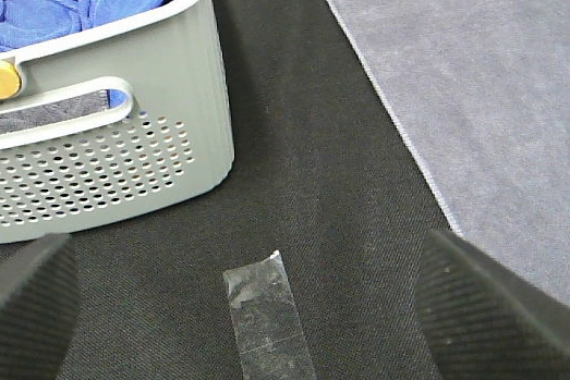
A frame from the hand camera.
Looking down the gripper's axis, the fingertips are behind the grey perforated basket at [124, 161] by 23.7 cm.
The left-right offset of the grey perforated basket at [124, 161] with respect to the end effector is 8.1 cm left.
